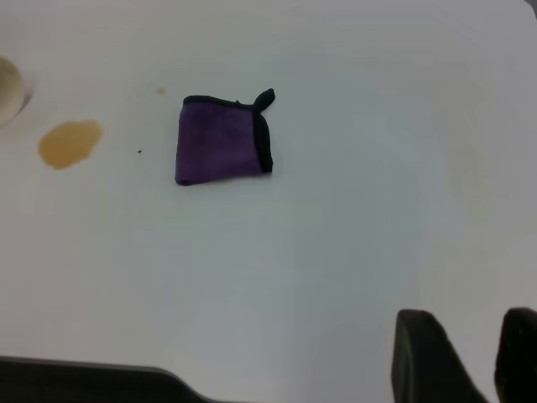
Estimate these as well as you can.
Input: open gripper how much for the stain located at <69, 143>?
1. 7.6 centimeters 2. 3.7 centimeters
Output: 1.
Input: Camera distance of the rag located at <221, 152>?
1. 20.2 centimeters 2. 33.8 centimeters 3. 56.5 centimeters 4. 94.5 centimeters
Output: 3.
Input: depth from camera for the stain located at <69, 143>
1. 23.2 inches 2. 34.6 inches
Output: 1.
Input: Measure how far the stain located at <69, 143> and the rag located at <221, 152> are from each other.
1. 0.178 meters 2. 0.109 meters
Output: 1.
